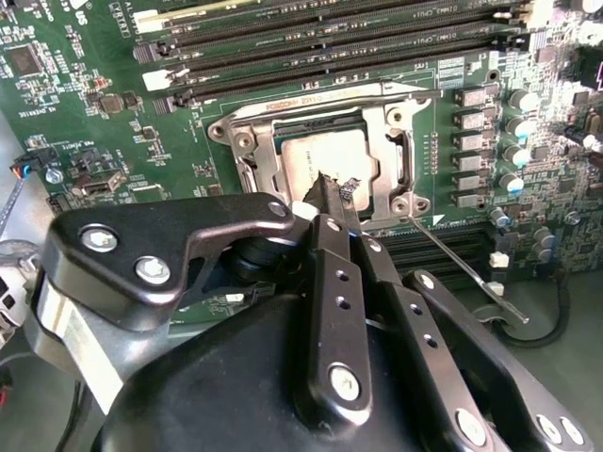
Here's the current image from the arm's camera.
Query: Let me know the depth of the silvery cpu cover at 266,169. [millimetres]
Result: 177 mm
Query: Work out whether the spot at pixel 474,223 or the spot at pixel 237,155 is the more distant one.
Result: The spot at pixel 474,223
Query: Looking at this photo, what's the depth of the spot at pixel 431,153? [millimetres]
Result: 181 mm
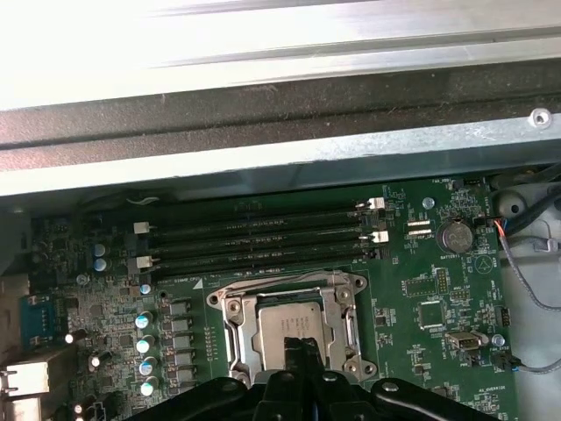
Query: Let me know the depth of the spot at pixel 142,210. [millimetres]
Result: 222 mm
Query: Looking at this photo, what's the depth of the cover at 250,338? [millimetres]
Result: 214 mm
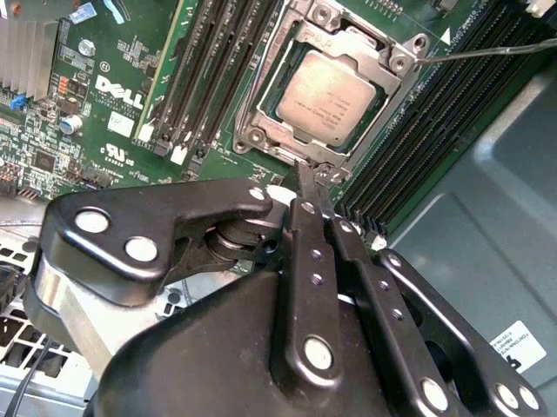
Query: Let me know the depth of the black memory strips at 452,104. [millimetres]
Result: 188 mm
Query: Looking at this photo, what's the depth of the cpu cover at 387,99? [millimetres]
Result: 185 mm
